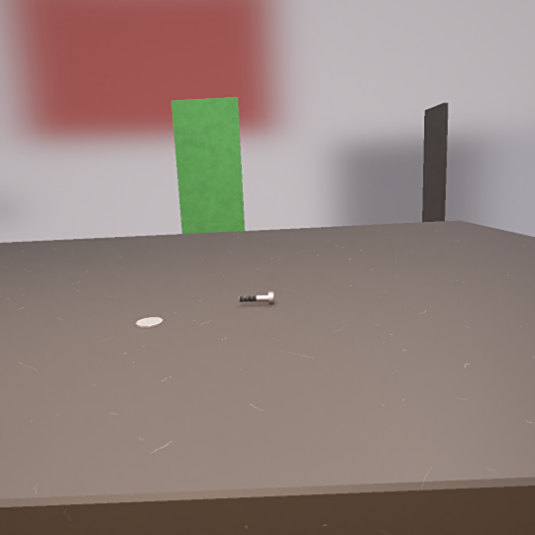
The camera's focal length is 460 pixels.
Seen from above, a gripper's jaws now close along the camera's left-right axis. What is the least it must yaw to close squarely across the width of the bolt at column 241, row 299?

approx. 87°

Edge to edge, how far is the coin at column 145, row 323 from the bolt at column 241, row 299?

approx. 0.072 m

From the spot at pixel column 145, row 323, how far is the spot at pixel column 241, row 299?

approx. 0.089 m

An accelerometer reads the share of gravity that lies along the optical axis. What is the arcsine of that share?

approx. 11°

